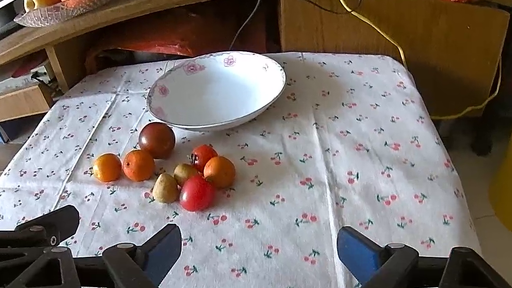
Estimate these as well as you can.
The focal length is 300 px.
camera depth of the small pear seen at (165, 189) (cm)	28
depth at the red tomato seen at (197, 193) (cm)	27
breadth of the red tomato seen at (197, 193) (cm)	3
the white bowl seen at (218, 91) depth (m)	0.41
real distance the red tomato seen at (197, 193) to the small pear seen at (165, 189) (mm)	34
